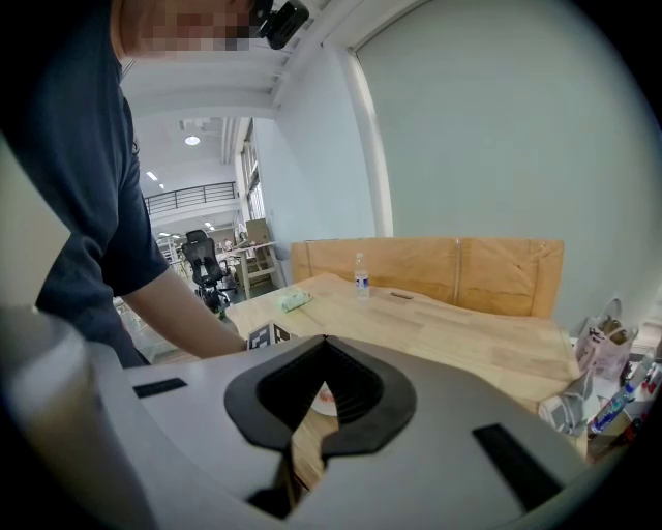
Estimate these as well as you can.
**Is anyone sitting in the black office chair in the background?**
No, it's empty.

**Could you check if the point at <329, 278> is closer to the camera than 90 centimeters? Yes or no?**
No.

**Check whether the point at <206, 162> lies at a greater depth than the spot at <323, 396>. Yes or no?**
Yes.

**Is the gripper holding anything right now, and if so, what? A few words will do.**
Nothing that I can see.

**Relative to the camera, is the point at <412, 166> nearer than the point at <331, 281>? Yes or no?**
Yes.

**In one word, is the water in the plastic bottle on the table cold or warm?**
Unknown

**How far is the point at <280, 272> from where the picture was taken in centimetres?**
About 191.7 centimeters.

